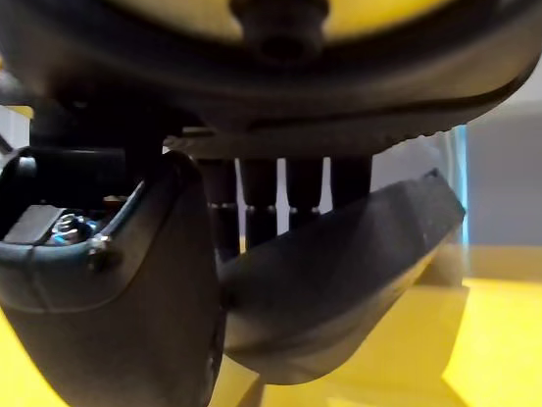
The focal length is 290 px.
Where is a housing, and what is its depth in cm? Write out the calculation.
Pixel: (349, 261)
Edges: (316, 220), (369, 332)
Apparent size = sqrt((369 - 316)**2 + (332 - 220)**2) = 124 px
Real size ~ 3.6 cm
Depth = focal length * real size / apparent size = 290 * 3.6 / 124 = 8.4 cm
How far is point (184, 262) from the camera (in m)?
0.066
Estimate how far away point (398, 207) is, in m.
0.094
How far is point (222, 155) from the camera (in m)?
0.085
